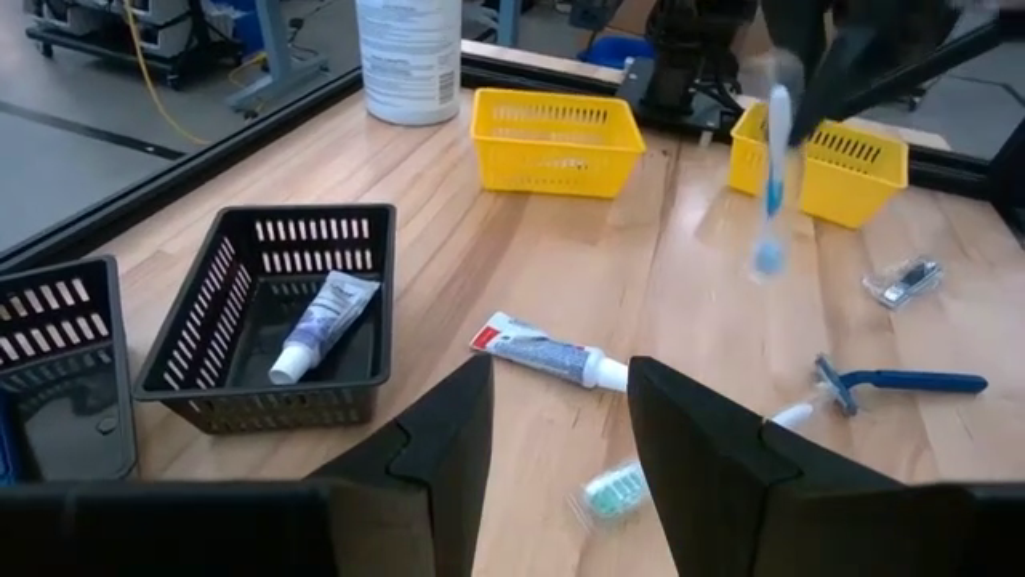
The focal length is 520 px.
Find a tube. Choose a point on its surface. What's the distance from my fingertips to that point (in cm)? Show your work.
Where the fingertips would meet: pixel (564, 384), depth: about 11.0 cm
Tube: pixel (321, 321), depth: about 30.9 cm
Ahead = object depth - fingertip depth = 30.9 - 11.0 = 19.9 cm
Right of the fingertips: about -12.7 cm
Down from the fingertips: about -0.3 cm
Total distance = sqrt(ahead^2 + right^2 + down^2) = sqrt(19.9^2 + (-12.7)^2 + (-0.3)^2) = 23.6 cm
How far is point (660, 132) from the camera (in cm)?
61.8
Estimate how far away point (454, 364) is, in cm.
32.4
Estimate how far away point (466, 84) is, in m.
0.671
